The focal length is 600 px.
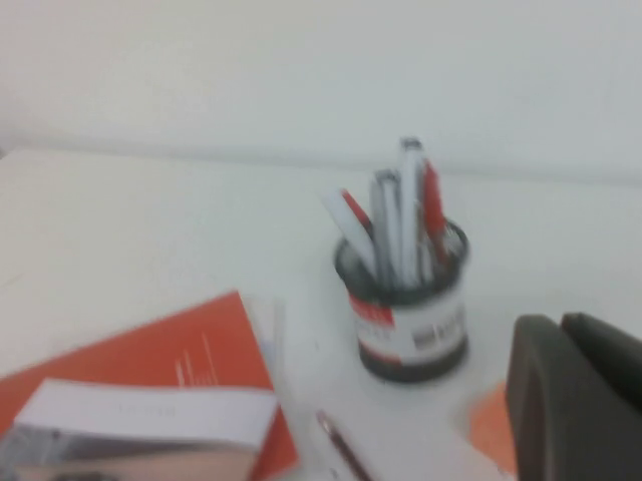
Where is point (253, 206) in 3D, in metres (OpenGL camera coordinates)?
(-0.071, 0.048, -0.716)

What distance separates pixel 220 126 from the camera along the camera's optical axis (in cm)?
80.3

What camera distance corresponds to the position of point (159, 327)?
22.11 inches

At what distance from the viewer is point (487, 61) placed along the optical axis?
591 mm

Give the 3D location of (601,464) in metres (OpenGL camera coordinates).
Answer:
(0.031, -0.023, -0.065)

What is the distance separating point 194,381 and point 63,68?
57.6 cm

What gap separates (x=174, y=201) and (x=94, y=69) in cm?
23.2

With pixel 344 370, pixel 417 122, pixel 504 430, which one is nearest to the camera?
pixel 504 430

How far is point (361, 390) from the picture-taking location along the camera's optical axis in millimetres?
450

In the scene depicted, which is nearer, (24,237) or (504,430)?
(504,430)

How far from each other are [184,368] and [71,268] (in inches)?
10.05

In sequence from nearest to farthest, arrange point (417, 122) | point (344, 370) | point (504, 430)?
point (504, 430) → point (344, 370) → point (417, 122)

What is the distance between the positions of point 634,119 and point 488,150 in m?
0.140

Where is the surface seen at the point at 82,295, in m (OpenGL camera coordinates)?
(-0.241, -0.050, -0.638)

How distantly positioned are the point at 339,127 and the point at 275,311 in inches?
10.77

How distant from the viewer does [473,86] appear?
0.613 metres

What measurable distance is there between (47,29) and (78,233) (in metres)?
0.298

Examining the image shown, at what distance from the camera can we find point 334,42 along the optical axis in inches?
25.71

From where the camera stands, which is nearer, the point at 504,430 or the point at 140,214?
the point at 504,430

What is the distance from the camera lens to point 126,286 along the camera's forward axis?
2.078ft

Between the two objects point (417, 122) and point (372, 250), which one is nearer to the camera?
point (372, 250)

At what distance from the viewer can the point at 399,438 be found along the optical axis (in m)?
0.411

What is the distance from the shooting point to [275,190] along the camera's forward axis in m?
0.739
